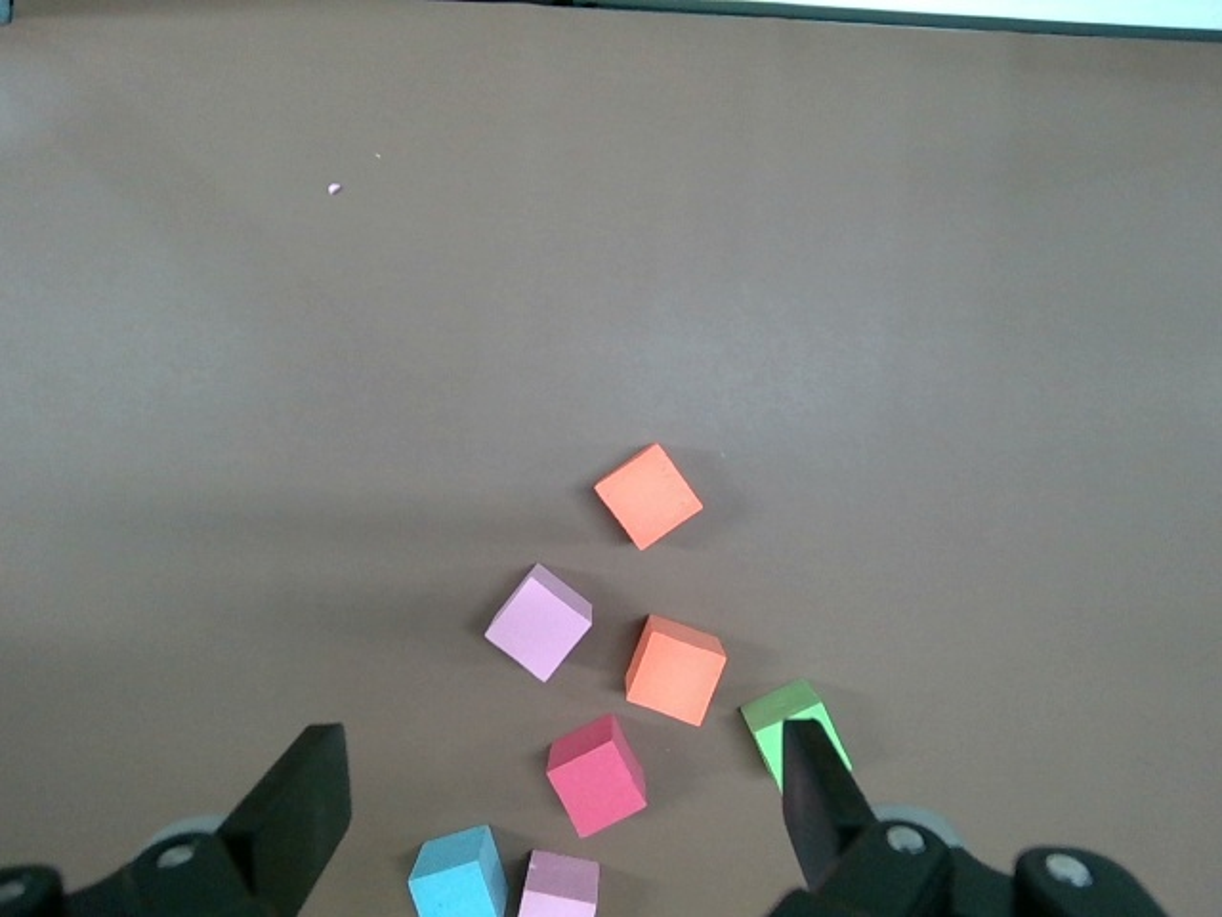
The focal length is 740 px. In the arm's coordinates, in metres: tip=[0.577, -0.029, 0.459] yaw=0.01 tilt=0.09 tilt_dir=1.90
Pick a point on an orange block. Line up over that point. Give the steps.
Orange block: pixel (676, 667)
Going straight down, the gripper lands at: (614, 515)
Error right in the picture: about 0.048 m
Error up in the picture: about -0.110 m
Picture right, in the arm's axes = (cos(yaw), sin(yaw)) = (cos(0.01), sin(0.01)) = (1.000, 0.010)
Picture up, in the arm's axes = (-sin(yaw), cos(yaw)) = (-0.010, 1.000)
Move = error right * picture right + error up * picture up = 0.048 * (1.000, 0.010) + (-0.110) * (-0.010, 1.000) = (0.049, -0.110) m
New position = tip + move = (0.577, -0.029) + (0.049, -0.110) = (0.626, -0.139) m
Length of the move = sqrt(0.049^2 + (-0.110)^2) = 0.120 m
Already lined up (within 0.02 m)? 0.120 >= 0.02, so no
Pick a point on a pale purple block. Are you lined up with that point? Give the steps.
Pale purple block: pixel (545, 616)
Going straight down, the gripper lands at: (614, 515)
Error right in the picture: about -0.052 m
Error up in the picture: about -0.068 m
Picture right, in the arm's axes = (cos(yaw), sin(yaw)) = (cos(0.01), sin(0.01)) = (1.000, 0.010)
Picture up, in the arm's axes = (-sin(yaw), cos(yaw)) = (-0.010, 1.000)
Move = error right * picture right + error up * picture up = -0.052 * (1.000, 0.010) + (-0.068) * (-0.010, 1.000) = (-0.051, -0.069) m
New position = tip + move = (0.577, -0.029) + (-0.051, -0.069) = (0.526, -0.098) m
Length of the move = sqrt((-0.051)^2 + (-0.069)^2) = 0.086 m
Lined up (within 0.02 m)? 0.086 >= 0.02, so no
